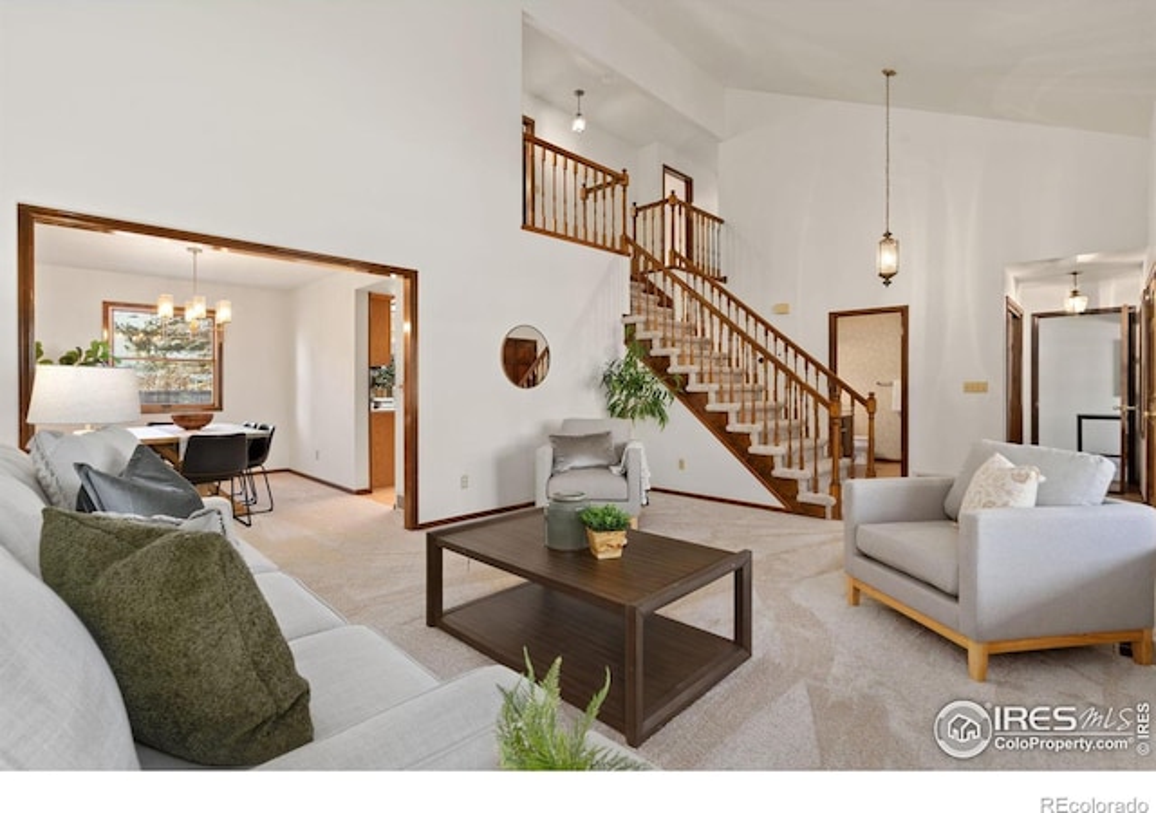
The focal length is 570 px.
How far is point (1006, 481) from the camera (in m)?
2.37
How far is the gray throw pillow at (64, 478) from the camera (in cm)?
199.4
